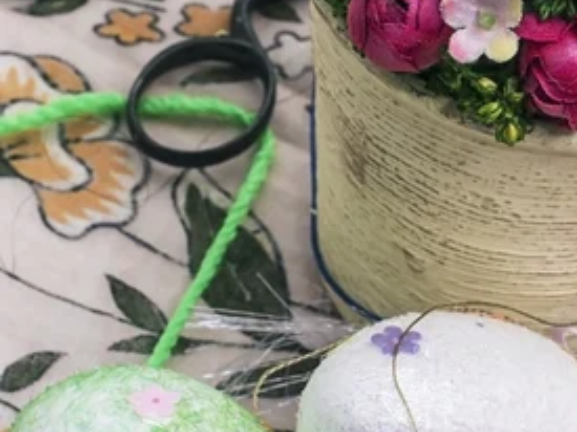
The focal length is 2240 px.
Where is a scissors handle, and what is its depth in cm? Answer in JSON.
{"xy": [198, 55], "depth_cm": 45.8}
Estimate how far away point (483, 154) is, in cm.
36.2
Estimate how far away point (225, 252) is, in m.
0.435
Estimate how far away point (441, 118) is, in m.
0.355
